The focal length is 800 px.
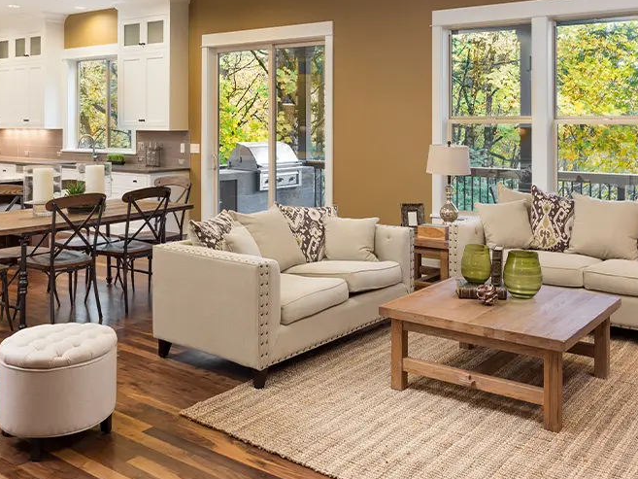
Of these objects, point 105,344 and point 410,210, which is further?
point 410,210

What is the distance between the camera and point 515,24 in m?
6.26

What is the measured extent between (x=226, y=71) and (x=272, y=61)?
0.66 meters

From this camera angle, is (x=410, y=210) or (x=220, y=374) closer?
(x=220, y=374)

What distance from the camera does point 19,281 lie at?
489cm

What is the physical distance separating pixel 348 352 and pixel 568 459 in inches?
66.0

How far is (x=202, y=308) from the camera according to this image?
13.4 feet

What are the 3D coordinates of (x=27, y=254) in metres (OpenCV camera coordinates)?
(-2.03, 0.10, 5.50)

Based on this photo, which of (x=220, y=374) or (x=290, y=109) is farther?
(x=290, y=109)

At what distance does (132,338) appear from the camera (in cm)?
488

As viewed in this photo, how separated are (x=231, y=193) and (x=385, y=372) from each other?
4481mm

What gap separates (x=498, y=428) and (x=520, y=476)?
482 millimetres

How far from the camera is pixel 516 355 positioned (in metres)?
4.51

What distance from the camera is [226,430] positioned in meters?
3.36

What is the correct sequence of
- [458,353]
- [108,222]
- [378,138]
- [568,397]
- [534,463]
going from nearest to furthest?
[534,463]
[568,397]
[458,353]
[108,222]
[378,138]

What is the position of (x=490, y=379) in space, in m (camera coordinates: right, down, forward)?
(0.76, 0.62, 3.56)

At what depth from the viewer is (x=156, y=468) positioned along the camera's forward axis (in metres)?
3.00

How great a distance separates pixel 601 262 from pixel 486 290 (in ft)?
4.67

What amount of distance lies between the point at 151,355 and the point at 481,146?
337 centimetres

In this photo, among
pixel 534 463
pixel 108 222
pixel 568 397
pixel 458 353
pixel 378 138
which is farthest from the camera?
pixel 378 138

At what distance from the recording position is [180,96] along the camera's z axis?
325 inches

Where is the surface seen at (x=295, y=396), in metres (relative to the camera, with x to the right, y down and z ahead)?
(-0.11, 0.75, 3.79)

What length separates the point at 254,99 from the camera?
7953 millimetres
